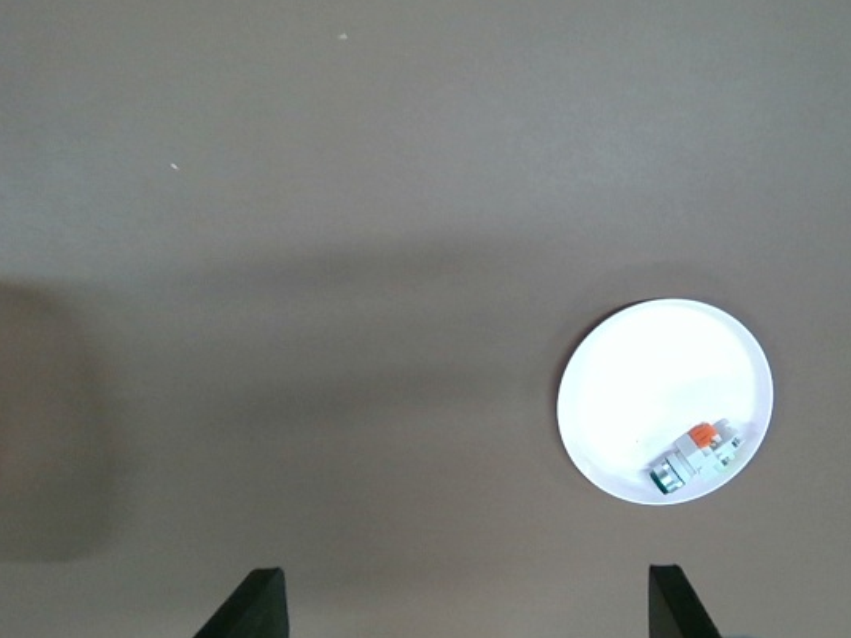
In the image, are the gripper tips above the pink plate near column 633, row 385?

No.

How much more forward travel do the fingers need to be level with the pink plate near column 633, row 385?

368 mm.

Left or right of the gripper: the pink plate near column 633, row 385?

I'd say right.

